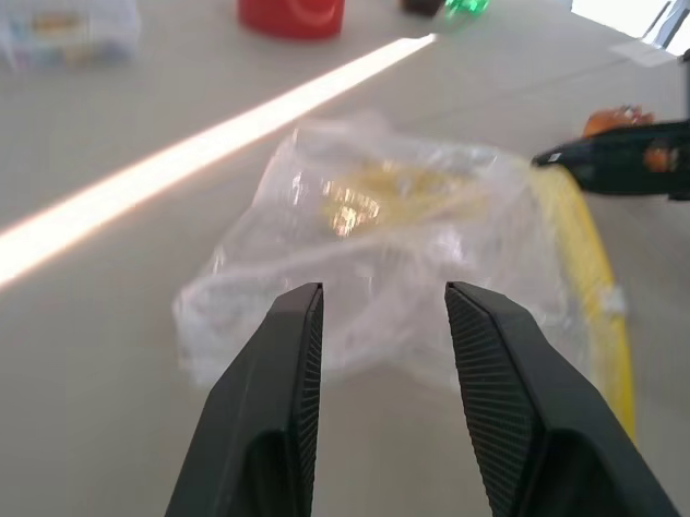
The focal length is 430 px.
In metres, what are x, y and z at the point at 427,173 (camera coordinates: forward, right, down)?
(0.228, 0.043, -0.044)

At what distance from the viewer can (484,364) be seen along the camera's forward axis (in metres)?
0.075

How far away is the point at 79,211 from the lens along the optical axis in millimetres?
236

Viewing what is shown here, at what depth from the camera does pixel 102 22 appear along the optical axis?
352mm

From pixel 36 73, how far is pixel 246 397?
15.27 inches

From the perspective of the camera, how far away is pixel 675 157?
0.253 meters

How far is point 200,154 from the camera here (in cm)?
28.5

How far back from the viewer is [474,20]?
1.851 ft

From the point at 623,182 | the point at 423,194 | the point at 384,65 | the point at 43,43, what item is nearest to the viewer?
the point at 423,194

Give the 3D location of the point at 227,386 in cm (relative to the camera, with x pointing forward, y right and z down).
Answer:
(6.4, -1.8, 1.9)

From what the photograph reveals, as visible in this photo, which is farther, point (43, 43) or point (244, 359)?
point (43, 43)

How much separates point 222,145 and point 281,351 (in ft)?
0.835

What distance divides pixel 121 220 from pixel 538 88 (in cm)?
39.7

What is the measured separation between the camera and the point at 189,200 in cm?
25.1

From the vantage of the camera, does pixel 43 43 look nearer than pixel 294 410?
No

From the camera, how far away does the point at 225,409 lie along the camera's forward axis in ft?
0.200

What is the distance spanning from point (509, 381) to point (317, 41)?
1.485 ft

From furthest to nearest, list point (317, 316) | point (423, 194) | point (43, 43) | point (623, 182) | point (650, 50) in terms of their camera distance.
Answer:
point (650, 50), point (43, 43), point (623, 182), point (423, 194), point (317, 316)

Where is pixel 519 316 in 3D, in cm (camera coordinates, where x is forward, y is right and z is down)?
(7.5, 3.0, 1.0)

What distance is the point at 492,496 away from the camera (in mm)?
70

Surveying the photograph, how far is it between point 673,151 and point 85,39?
16.33 inches

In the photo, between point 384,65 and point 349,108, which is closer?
point 349,108

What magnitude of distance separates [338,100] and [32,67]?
9.44 inches
